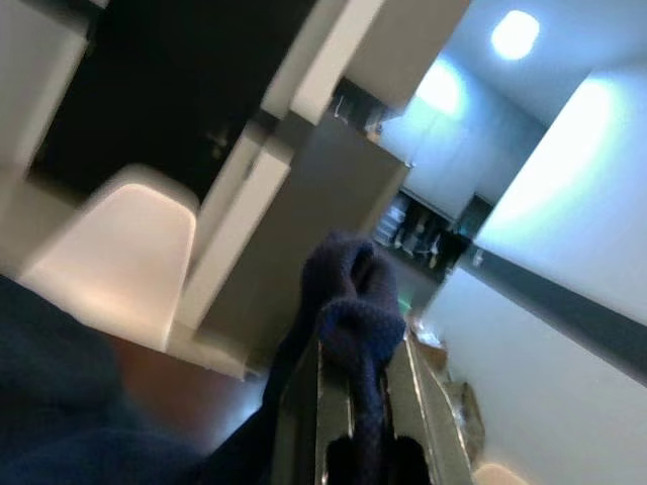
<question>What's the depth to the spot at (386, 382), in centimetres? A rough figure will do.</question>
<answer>7 centimetres</answer>
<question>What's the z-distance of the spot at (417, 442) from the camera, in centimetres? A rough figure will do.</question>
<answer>6 centimetres</answer>
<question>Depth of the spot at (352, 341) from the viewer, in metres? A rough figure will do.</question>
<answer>0.08 metres</answer>
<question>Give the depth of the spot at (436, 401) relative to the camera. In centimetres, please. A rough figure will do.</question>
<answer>7 centimetres</answer>
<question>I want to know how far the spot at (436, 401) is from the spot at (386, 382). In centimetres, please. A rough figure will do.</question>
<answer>1 centimetre</answer>
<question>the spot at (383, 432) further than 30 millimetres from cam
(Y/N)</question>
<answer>Y</answer>
